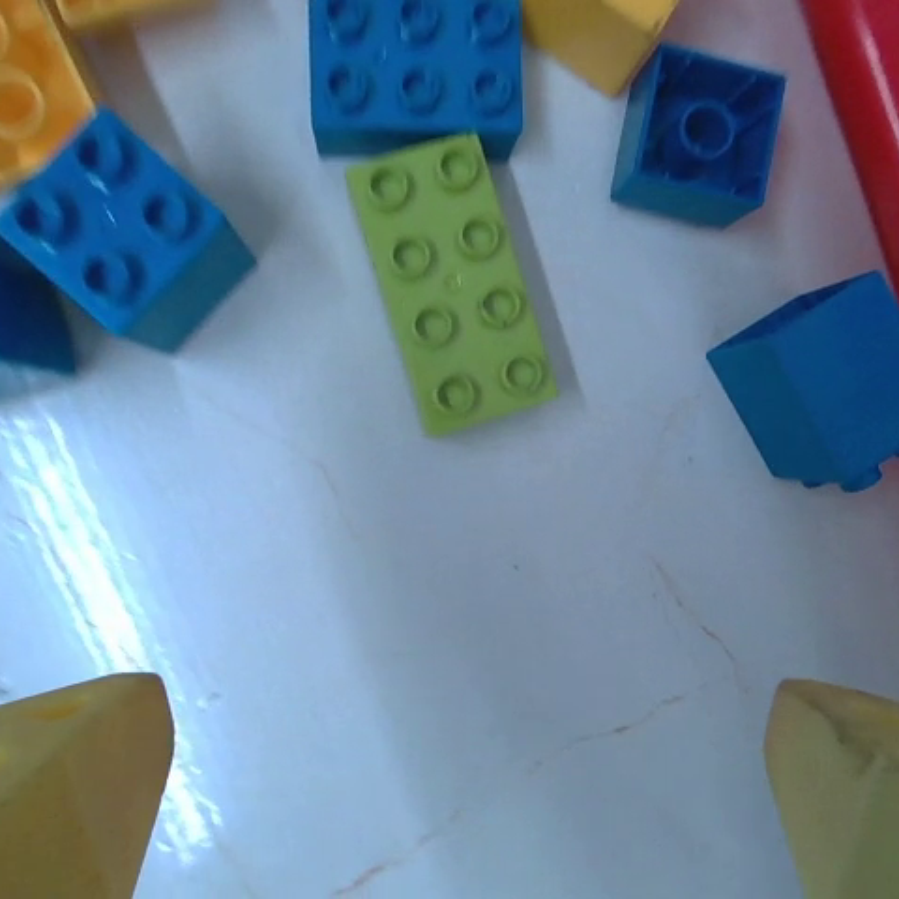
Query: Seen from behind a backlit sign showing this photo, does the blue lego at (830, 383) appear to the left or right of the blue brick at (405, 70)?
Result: left
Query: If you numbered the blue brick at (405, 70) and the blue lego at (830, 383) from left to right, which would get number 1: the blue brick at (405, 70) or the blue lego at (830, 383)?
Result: the blue brick
